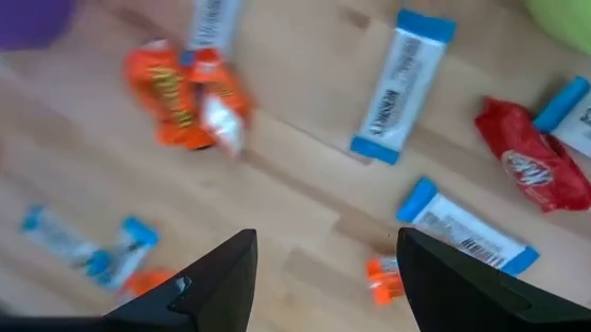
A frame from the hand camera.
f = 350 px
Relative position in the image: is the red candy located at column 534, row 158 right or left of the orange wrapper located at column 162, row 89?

right

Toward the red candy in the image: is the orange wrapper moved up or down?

down

